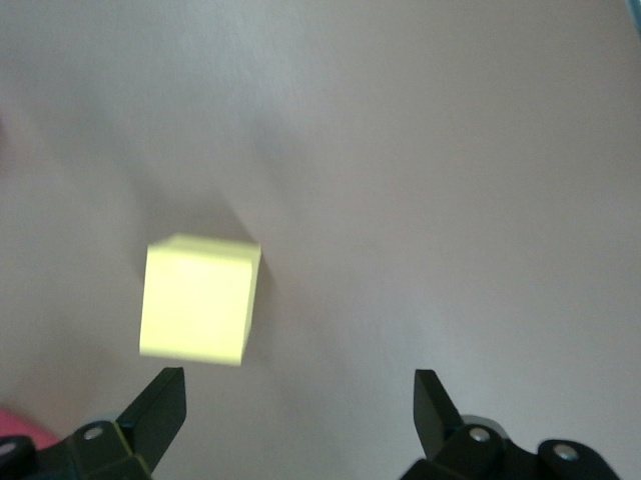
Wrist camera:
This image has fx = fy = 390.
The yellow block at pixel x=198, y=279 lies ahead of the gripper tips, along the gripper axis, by 6cm.
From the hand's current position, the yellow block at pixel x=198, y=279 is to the left.
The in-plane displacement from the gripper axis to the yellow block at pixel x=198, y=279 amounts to 6cm left and 4cm up.
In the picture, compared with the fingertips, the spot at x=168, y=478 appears lower.
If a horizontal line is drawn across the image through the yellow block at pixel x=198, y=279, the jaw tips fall below it.
